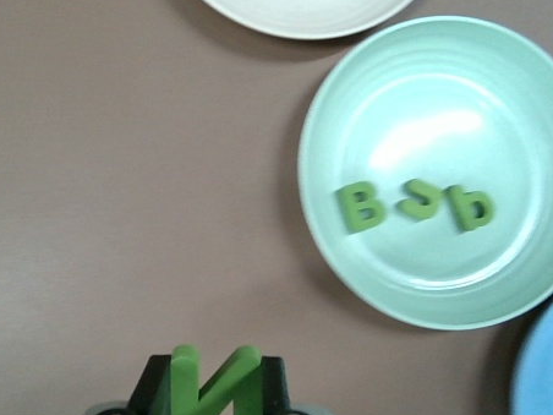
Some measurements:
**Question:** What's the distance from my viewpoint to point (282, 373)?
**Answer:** That's 5.8 inches.

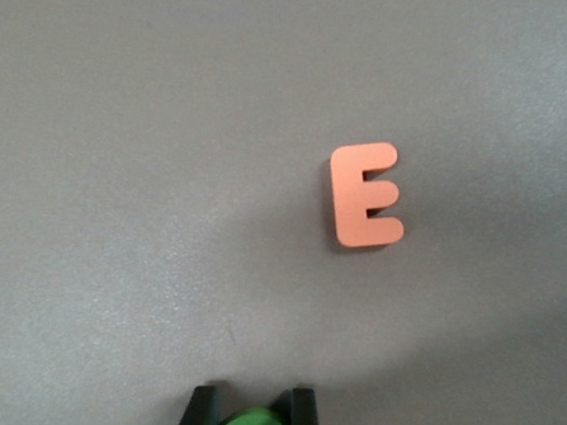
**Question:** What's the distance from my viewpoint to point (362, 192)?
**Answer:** That's 6.0 inches.

